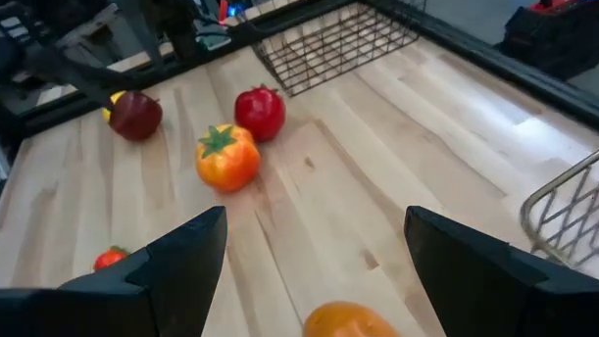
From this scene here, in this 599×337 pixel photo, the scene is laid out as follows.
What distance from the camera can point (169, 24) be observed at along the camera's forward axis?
579mm

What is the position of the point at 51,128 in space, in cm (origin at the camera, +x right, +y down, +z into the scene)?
(-47.7, -7.6, 60.0)

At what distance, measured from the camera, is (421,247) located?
97mm

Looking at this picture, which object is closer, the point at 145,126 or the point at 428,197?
the point at 428,197

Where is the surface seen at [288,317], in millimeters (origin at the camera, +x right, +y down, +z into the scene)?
(-10, 131, 278)

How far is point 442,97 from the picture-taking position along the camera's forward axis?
0.42m

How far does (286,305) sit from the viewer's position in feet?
0.94

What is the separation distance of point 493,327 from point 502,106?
15.61 inches

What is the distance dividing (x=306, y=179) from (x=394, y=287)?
0.16 m

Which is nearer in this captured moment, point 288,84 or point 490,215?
point 490,215

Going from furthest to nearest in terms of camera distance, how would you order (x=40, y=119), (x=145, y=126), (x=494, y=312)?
(x=40, y=119) > (x=145, y=126) > (x=494, y=312)

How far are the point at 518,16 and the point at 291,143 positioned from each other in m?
1.42

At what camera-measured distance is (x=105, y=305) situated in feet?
0.15

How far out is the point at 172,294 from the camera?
6.7 cm

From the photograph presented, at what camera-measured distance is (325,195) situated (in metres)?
0.36

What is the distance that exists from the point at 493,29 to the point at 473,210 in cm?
211.6

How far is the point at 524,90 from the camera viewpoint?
0.39 metres

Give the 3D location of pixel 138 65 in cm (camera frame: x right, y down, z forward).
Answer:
(-33.2, -21.3, 65.0)

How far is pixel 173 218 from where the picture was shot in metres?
0.38

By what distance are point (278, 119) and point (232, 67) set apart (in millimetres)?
255

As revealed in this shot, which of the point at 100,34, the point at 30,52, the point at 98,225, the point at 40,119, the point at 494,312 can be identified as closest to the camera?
the point at 494,312

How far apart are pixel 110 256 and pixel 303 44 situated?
18.44 inches

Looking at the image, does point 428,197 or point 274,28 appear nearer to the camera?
point 428,197
